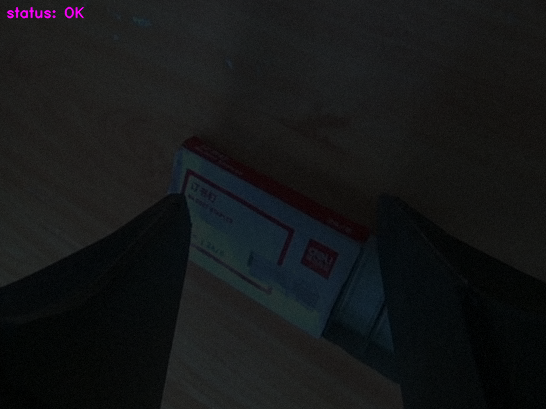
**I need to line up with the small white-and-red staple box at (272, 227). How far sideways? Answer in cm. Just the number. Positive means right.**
-0.3

